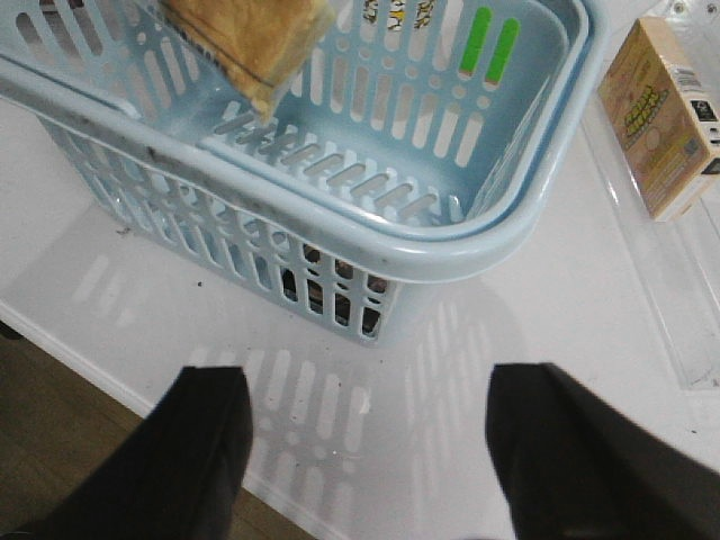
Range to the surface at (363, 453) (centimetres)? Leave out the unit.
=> 35.4
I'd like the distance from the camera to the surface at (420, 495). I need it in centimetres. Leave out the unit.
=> 34.4
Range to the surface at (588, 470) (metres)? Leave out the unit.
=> 0.082
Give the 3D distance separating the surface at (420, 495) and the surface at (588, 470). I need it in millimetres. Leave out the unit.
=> 287
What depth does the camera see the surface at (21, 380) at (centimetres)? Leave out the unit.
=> 111.9
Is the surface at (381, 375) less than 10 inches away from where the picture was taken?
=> No
